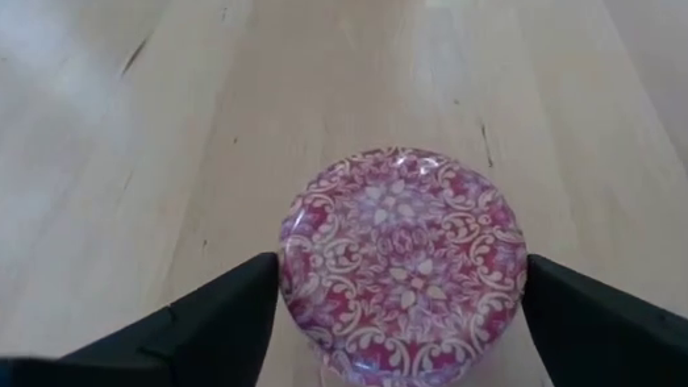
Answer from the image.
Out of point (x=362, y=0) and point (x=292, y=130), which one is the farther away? point (x=362, y=0)
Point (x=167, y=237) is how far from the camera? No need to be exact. ~0.15 metres
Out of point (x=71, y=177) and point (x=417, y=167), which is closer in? point (x=417, y=167)
